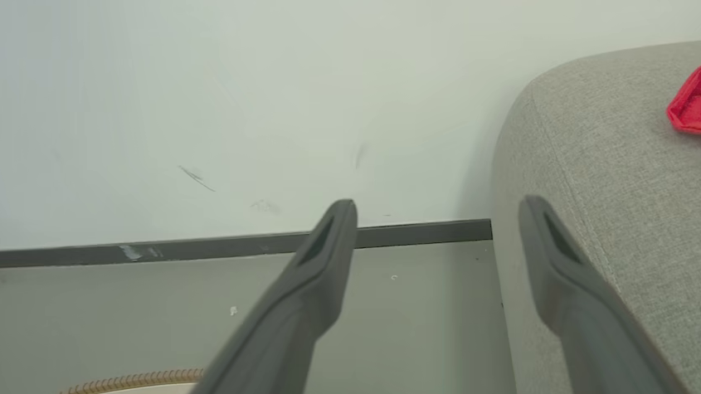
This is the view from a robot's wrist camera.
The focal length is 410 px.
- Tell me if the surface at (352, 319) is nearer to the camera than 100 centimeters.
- Yes.
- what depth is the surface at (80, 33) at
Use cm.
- 51.2 centimeters.
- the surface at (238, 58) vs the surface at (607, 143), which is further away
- The surface at (238, 58).
